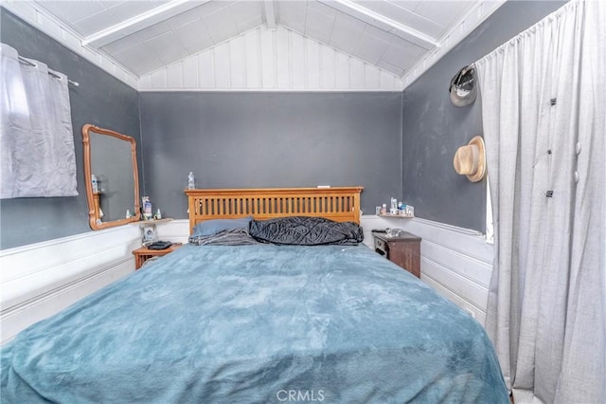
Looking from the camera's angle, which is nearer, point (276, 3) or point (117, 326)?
point (117, 326)

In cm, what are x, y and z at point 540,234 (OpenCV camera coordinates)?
(137, 19, 137)

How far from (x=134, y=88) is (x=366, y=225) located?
11.6 feet

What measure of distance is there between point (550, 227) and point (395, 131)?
2.27m

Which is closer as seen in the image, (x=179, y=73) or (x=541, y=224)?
(x=541, y=224)

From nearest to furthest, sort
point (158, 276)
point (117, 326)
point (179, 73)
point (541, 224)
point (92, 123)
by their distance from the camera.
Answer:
point (117, 326) → point (541, 224) → point (158, 276) → point (92, 123) → point (179, 73)

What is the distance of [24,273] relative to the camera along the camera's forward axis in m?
1.73

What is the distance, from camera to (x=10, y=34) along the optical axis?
168cm

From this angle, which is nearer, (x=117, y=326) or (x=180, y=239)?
(x=117, y=326)

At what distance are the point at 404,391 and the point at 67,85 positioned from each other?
322 cm

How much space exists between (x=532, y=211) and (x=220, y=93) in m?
3.39

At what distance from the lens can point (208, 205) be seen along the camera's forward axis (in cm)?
315

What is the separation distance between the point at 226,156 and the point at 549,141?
3076 mm

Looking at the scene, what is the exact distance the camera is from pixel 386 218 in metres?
3.29

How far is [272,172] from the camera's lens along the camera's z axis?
10.7 ft

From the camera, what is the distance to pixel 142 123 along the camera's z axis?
314 centimetres

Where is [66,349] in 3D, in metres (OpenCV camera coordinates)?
(-0.92, 0.58, 0.93)

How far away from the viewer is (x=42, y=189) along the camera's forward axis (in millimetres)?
1786

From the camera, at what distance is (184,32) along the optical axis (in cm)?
268

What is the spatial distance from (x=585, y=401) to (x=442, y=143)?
201 centimetres

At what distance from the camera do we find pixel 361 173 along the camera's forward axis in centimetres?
329

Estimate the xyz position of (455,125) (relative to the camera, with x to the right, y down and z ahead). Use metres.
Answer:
(1.43, -0.71, 2.22)

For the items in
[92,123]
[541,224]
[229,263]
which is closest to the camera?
[541,224]
